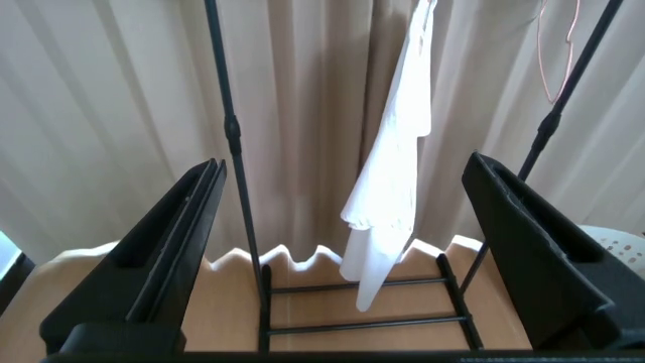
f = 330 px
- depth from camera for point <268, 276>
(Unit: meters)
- 1.364 m
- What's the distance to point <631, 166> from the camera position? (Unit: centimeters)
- 104.2 cm
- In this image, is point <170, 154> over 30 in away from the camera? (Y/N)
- Y
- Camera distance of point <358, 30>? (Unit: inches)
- 31.6 in
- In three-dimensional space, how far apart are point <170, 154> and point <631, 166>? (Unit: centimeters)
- 146.8 cm
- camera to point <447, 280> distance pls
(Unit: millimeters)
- 1334 mm
